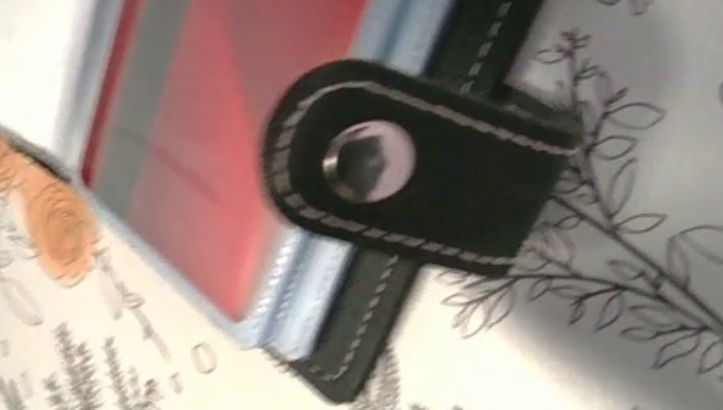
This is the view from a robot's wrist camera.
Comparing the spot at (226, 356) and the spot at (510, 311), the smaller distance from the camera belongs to the spot at (510, 311).
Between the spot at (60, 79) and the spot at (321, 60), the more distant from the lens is the spot at (60, 79).
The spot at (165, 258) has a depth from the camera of fourteen centimetres.
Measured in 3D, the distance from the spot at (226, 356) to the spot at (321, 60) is seven centimetres.
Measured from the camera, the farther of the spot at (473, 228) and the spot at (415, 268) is the spot at (415, 268).
